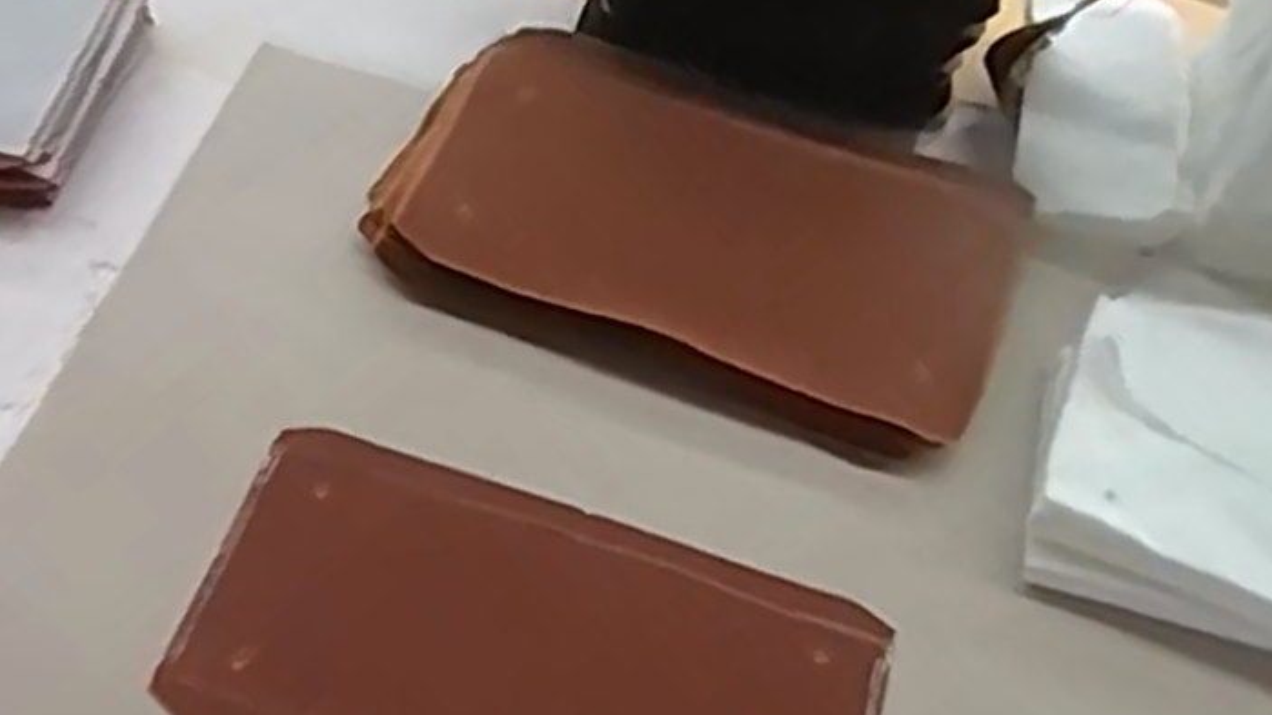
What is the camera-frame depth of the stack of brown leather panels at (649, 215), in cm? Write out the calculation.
Edge pixels: (400, 147), (998, 349)
Actual size parallel to the image plane ≈ 27.9 cm
Apparent size = √((998 - 400)² + (349 - 147)²) = 631 px
Focal length ≈ 1290 px
Distance = focal length × actual size / apparent size = 1290 × 27.9 / 631 = 57.0 cm
